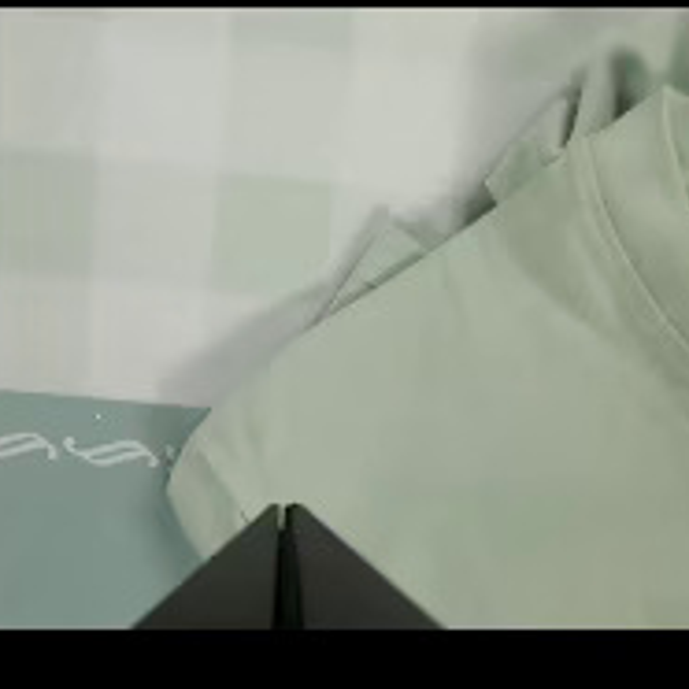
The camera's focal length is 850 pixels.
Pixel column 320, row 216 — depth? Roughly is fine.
12 inches.
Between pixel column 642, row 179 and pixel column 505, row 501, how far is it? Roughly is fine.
5 inches.
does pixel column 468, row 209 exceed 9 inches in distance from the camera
Yes.
